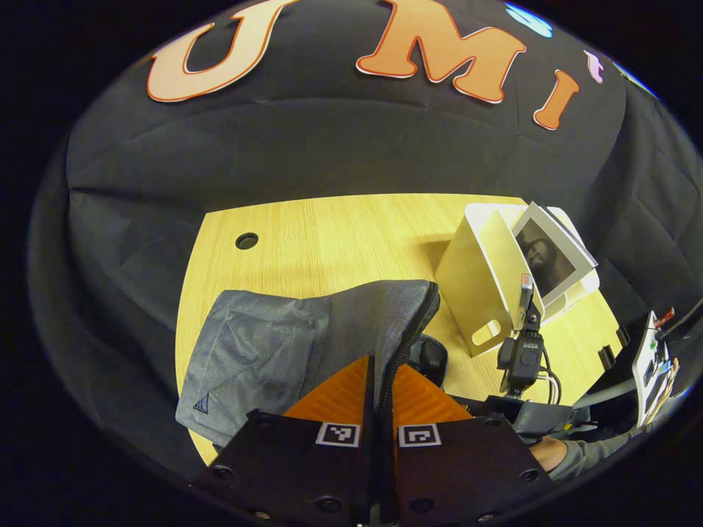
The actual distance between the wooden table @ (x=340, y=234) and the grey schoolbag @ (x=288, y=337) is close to 30.0 centimeters.
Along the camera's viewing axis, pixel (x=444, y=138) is 48.8 centimeters out.
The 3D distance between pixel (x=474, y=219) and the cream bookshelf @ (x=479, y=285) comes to 14.0 centimeters.
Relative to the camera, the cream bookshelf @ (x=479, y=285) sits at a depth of 33.3 centimeters.
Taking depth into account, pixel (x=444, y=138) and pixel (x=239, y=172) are 52.1 centimeters apart.
